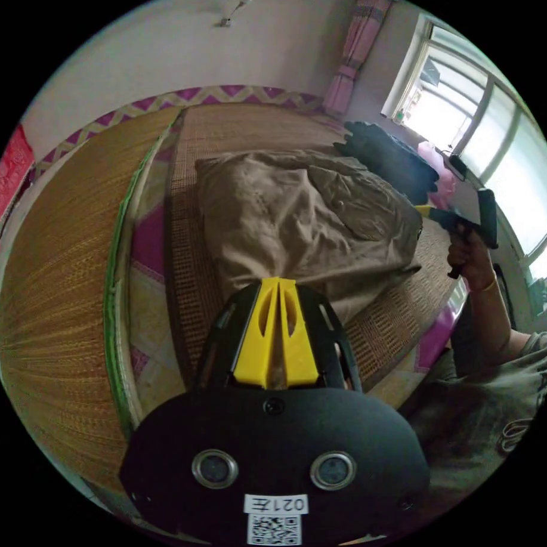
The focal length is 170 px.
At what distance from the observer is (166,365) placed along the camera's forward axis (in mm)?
204

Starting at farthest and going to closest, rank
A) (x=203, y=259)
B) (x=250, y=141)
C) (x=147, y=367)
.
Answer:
(x=250, y=141), (x=203, y=259), (x=147, y=367)

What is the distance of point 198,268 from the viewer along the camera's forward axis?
276mm

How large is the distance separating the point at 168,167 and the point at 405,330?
81.0 cm

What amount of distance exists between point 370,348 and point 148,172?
2.540 feet

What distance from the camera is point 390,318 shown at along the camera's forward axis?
29.3cm

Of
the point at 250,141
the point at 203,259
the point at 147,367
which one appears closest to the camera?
the point at 147,367

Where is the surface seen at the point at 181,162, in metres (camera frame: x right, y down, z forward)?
(-0.303, -0.361, 0.437)

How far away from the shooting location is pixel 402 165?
1.612 ft

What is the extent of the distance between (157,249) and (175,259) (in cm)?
6.5

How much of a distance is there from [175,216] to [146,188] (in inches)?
8.31

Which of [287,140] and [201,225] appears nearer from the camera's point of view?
[201,225]

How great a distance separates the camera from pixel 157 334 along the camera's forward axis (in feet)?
0.735

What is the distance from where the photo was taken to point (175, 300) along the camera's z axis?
0.791 ft

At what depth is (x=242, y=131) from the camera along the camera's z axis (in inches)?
25.45

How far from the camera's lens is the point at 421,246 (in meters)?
0.449

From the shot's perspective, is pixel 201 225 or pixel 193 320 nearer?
pixel 193 320

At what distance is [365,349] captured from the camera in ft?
0.834

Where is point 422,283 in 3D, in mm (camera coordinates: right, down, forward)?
(421, 26, 362)

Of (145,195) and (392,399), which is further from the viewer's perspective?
(145,195)

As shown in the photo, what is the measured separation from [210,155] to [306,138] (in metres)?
0.571

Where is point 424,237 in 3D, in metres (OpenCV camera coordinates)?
(0.578, -0.142, 0.481)

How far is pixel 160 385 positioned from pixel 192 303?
14.0 cm
